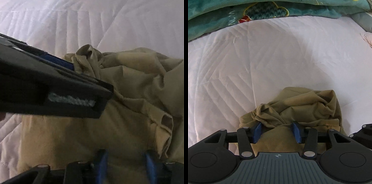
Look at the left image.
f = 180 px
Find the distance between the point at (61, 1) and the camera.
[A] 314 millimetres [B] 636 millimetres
A
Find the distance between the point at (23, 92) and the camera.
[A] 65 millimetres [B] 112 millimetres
A
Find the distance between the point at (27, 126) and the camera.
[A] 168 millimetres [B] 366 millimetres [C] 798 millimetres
A
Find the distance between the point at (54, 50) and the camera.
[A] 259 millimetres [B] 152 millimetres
A
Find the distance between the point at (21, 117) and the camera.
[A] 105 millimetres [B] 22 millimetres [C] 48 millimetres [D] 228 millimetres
D
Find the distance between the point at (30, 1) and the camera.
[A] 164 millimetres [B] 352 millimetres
B
